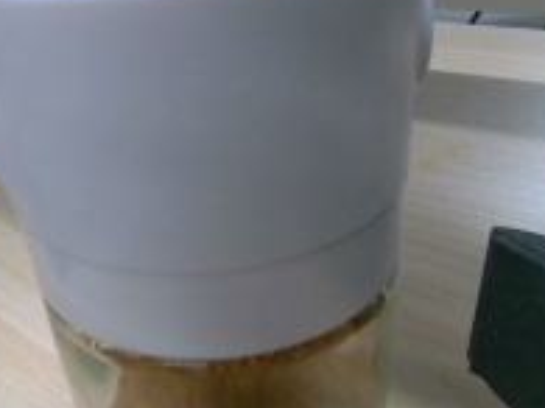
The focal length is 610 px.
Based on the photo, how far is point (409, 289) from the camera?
0.774 ft

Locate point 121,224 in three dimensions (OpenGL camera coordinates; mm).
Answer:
(-19, -3, -76)

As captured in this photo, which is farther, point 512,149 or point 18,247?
point 512,149

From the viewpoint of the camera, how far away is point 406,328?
217mm

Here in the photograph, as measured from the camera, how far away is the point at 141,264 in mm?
79

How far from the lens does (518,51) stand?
18.00 inches

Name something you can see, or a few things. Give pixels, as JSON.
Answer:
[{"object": "jar", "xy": [216, 252]}]

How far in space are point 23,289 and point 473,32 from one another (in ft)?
1.313

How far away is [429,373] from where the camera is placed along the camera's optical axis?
20.0 centimetres

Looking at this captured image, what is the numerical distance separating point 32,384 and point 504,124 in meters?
0.281

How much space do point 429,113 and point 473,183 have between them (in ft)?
0.271

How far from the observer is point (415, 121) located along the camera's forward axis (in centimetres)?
36.5

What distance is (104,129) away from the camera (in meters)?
0.068

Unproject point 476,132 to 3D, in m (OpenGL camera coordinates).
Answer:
(0.105, 0.038, -0.350)

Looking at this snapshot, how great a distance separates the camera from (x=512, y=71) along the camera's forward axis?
1.398 ft

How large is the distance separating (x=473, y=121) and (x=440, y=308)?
16.5 centimetres

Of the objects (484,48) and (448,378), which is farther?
(484,48)

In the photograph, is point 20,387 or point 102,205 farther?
point 20,387
